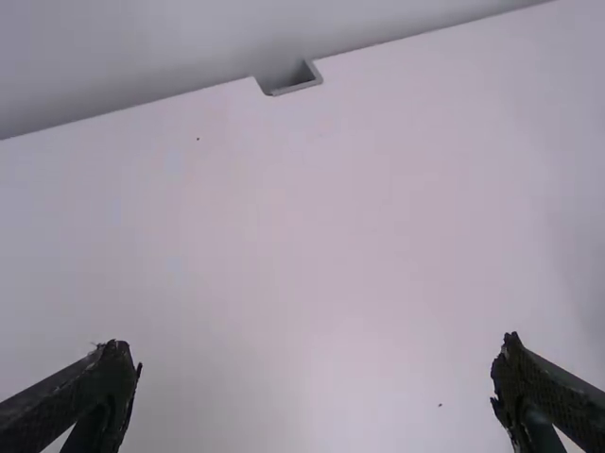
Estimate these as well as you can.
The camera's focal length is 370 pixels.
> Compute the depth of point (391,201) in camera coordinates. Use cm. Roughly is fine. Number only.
34
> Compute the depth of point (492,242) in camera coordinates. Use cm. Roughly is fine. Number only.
34
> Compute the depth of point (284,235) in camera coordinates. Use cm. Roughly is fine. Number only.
31
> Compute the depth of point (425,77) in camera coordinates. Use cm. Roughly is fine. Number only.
41
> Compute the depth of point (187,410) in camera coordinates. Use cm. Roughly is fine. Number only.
24
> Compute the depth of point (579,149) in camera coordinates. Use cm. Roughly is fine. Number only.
41
